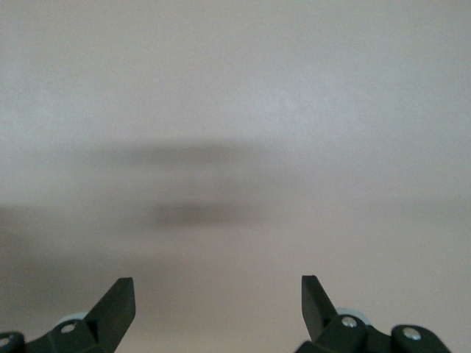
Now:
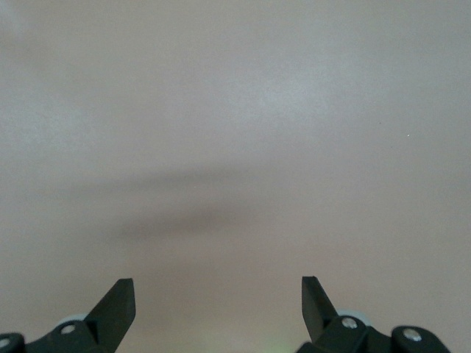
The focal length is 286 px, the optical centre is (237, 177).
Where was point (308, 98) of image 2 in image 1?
[356, 153]
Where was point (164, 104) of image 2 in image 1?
[148, 140]
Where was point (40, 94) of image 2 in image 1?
out of view
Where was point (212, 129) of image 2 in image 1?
[212, 182]
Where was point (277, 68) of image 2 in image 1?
[316, 107]
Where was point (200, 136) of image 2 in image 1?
[195, 190]
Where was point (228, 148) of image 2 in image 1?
[233, 210]
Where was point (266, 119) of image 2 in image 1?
[291, 177]
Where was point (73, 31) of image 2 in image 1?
[27, 24]
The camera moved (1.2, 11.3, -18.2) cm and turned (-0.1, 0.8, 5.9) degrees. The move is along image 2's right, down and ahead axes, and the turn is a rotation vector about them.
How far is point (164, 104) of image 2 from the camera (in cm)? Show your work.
In image 1: (148, 140)
Lens distortion: small
Without the rotation = (148, 140) rotated by (0.1, -0.8, -5.9) degrees = (140, 149)
Disparity in y = 149 - 104 = 45 px
Pixels from centre = 149 - 177 = -28 px
Depth = (focal length * move down - pixels from centre * move ahead) / disparity = (286 * 11.3 - (-28) * (-18.2)) / 45 = (3231.8 - 509.6) / 45 = 2722.2 / 45 = 60.5 cm
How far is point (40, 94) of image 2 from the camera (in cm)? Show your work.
In image 1: out of view, so can't triangulate
Depth ~ 59.9 cm
